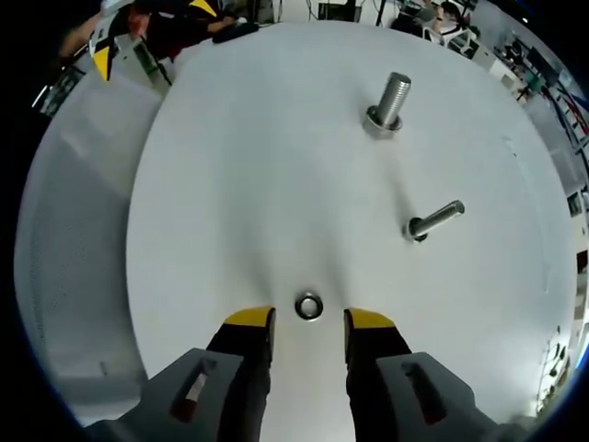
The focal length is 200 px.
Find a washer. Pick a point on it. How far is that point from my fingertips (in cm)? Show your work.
Where the fingertips would meet: pixel (307, 314), depth ≈ 12.5 cm
Washer: pixel (309, 305), depth ≈ 12.7 cm
Ahead = object depth − fingertip depth = 12.7 − 12.5 = 0.2 cm
Right of the fingertips ≈ 0.2 cm
Down from the fingertips ≈ -0.7 cm
Distance = √(ahead² + right² + down²) = √(0.2² + 0.2² + (-0.7)²) = 0.8 cm
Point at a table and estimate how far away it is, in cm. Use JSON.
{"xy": [231, 184], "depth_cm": 15.4}
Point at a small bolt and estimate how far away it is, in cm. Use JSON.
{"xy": [433, 219], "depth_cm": 10.8}
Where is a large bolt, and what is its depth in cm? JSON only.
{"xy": [388, 100], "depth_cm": 12.4}
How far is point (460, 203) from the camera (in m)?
0.083
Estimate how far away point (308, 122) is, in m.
0.171
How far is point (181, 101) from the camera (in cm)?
19.6
